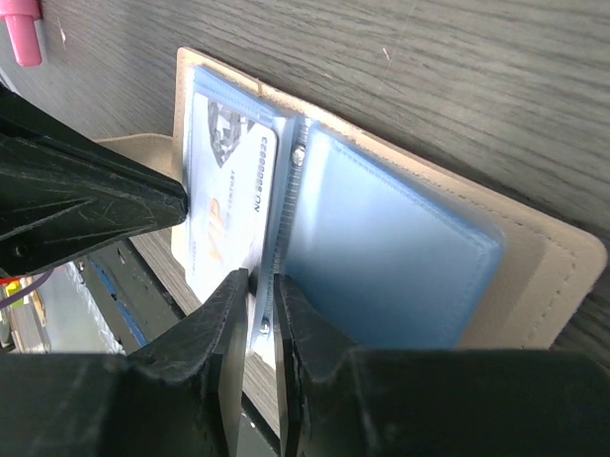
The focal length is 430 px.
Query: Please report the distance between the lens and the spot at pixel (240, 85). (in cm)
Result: around 14.6 cm
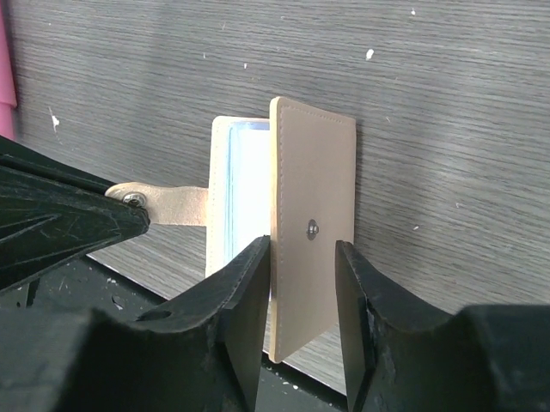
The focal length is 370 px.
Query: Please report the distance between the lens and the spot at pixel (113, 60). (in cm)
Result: around 29.6 cm
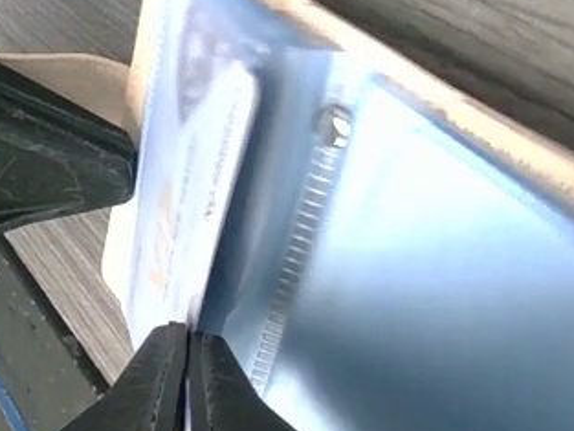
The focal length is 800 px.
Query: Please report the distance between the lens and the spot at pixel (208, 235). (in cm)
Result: around 14.7 cm
